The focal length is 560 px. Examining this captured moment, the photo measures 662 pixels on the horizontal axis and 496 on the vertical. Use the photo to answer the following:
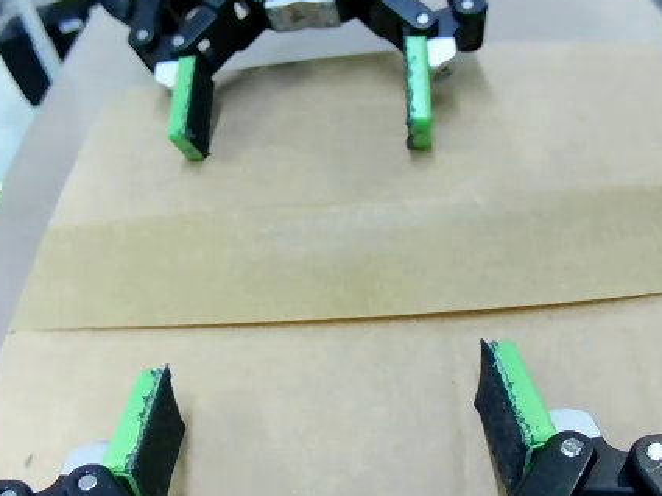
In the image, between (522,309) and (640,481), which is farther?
(522,309)

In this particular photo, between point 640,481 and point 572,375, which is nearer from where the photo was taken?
point 640,481

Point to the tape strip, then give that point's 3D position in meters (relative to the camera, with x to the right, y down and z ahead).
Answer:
(365, 250), at (0.011, 0.001, 0.178)

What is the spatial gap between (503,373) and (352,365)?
47mm

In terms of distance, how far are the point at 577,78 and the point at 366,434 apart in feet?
0.589

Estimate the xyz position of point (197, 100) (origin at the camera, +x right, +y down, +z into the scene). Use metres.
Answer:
(-0.052, -0.058, 0.215)

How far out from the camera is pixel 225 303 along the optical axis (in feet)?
0.560

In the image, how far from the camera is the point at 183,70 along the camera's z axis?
0.216 metres

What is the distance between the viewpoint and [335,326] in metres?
0.162

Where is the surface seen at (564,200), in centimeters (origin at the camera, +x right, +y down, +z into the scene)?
(8.1, -1.6, 18.5)

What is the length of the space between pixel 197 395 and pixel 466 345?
3.00 inches

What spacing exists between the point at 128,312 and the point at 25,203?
0.278m

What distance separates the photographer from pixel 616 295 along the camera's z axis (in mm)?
154

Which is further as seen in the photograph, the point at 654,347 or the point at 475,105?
the point at 475,105

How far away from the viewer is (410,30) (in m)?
0.207

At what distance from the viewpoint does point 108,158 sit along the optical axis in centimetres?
22.7

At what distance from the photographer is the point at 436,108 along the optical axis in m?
0.227

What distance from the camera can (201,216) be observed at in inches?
7.69
